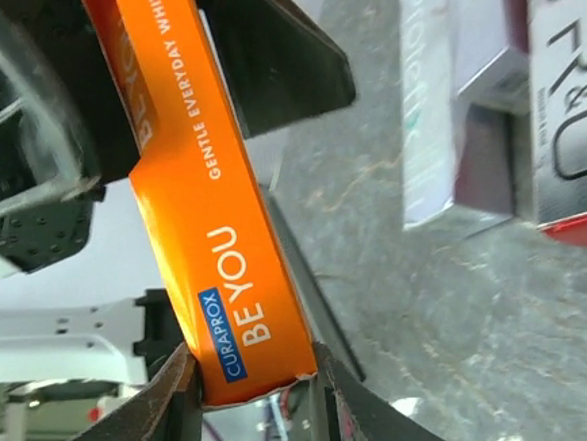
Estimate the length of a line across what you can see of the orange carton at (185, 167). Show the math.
Actual span: about 2.9 cm
Endpoints: (133, 185), (243, 148)
Span in pixels = sqrt((243 - 133)^2 + (185 - 148)^2) = 116 px
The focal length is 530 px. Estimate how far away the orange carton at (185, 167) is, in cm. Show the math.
Depth = focal length * actual span / span in pixels = 530 * 2.9 / 116 = 13.2 cm
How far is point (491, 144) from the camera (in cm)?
26.7
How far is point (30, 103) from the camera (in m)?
0.12
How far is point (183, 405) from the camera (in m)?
0.10
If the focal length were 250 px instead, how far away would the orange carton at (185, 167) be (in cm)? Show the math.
Depth = focal length * actual span / span in pixels = 250 * 2.9 / 116 = 6.2 cm
